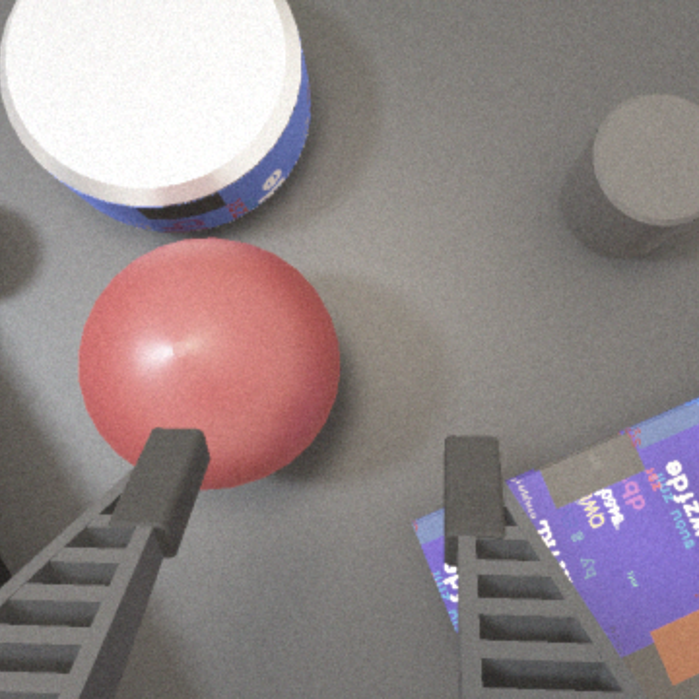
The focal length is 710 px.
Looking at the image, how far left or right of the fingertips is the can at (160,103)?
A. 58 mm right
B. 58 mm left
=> B
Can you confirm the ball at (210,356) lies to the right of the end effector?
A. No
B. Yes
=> A
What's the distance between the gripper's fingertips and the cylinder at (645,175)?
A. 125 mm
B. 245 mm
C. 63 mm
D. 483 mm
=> A
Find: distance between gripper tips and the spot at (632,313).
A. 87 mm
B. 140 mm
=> B
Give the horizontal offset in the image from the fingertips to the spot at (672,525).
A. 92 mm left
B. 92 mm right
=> B
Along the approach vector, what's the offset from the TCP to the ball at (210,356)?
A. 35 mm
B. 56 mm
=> A
